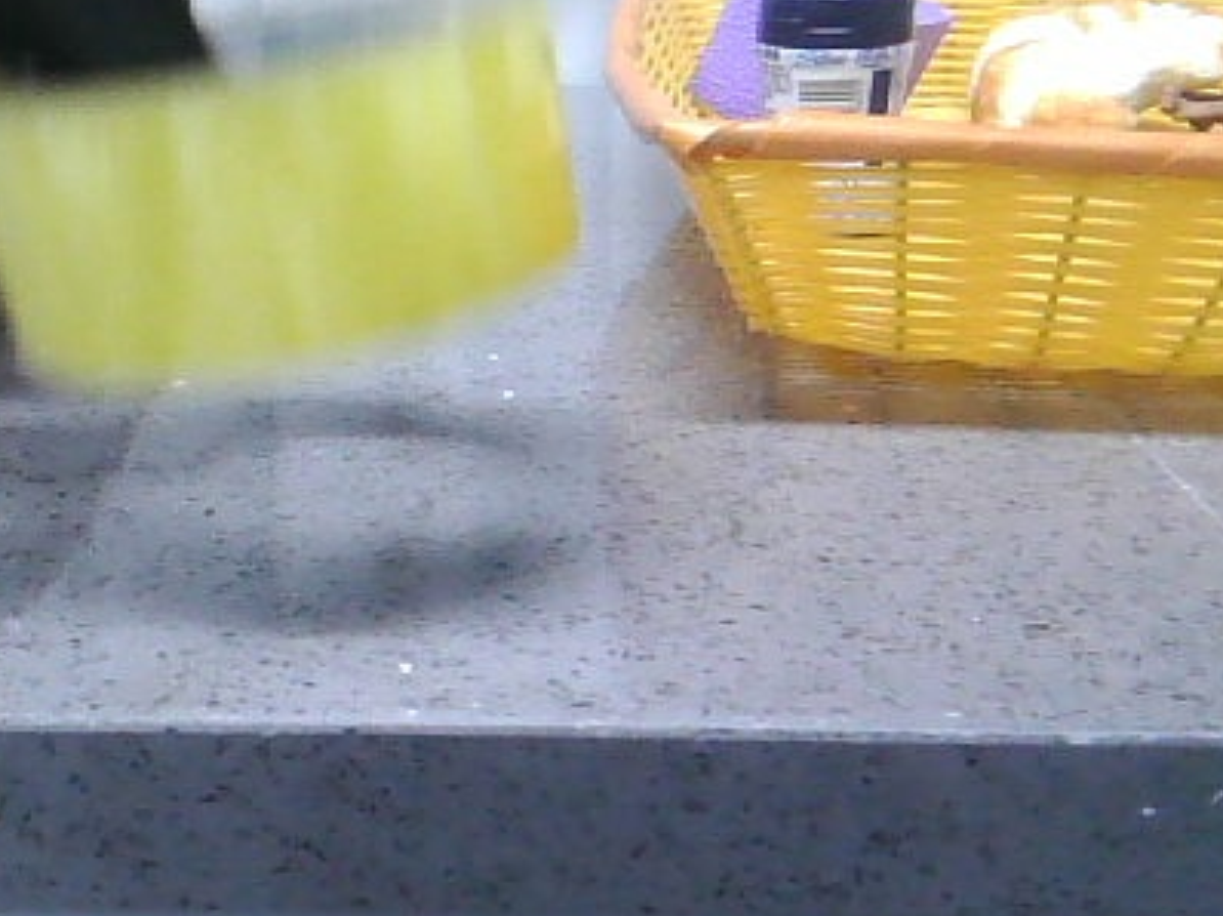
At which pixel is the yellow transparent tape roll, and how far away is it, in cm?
(207, 222), 23.2 cm
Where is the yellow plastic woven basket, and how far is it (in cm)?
(954, 238), 34.7 cm
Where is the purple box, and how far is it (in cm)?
(729, 84), 58.0 cm
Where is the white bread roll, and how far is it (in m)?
(1083, 66), 0.581 m
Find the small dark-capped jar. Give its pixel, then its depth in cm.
(840, 47), 47.0 cm
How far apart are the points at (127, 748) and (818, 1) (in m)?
0.338
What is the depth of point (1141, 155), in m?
0.323
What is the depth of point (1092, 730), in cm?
25.0
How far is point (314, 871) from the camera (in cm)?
26.2
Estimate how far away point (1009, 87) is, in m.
0.576
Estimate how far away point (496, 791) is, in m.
0.255
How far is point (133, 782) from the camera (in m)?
0.256
